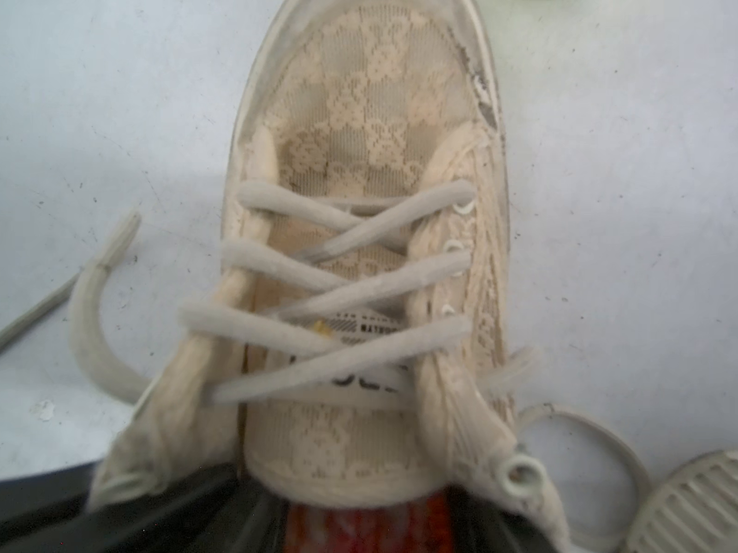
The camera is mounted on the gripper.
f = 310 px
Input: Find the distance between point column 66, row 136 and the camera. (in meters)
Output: It's 0.152 meters away.
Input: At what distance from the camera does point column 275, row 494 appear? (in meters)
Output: Looks like 0.076 meters.
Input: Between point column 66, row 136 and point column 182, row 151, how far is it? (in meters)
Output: Straight line: 0.061 meters.
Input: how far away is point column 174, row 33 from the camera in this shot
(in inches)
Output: It's 6.1 inches away.
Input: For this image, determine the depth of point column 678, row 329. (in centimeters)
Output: Estimated at 12.4 centimeters.
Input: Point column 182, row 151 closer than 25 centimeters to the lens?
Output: Yes
